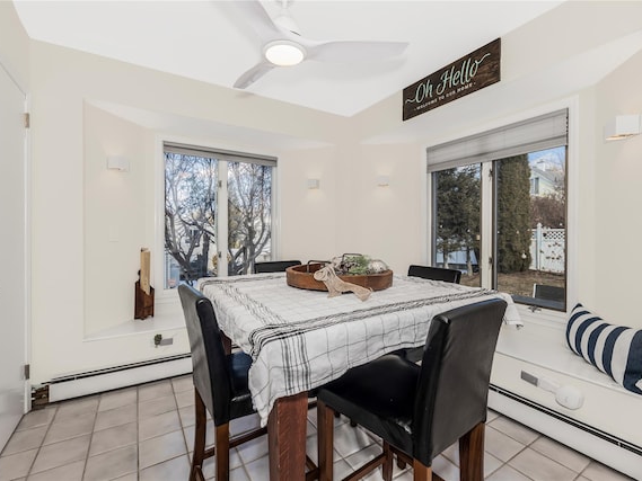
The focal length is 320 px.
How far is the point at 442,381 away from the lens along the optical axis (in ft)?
3.35

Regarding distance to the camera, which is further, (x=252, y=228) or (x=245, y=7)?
(x=252, y=228)

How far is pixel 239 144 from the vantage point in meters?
3.56

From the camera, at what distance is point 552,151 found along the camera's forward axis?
2534 mm

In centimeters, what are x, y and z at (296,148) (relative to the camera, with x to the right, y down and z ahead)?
(-30, -111, 382)

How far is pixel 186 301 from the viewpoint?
133cm

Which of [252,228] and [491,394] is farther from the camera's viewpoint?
[252,228]

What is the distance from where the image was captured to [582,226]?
2290 mm

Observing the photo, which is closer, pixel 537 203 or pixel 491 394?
pixel 491 394

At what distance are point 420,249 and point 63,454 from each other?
3.28 meters

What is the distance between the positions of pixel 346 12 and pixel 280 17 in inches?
26.3

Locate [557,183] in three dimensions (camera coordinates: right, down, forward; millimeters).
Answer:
(1856, -450, 2514)

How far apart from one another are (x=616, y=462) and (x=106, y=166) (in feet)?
12.9

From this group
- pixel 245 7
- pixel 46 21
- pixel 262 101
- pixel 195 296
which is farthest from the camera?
pixel 262 101

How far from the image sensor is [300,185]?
387cm

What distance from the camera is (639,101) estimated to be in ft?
6.09

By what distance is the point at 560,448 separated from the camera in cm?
184

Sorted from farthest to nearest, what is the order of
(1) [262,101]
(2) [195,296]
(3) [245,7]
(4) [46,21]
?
1. (1) [262,101]
2. (4) [46,21]
3. (3) [245,7]
4. (2) [195,296]

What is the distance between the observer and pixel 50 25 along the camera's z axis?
218 cm

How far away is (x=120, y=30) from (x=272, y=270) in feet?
7.13

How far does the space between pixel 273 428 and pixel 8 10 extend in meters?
2.70

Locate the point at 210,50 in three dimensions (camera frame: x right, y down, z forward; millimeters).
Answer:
(-884, -1522, 2526)

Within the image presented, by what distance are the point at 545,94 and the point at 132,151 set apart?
3466mm
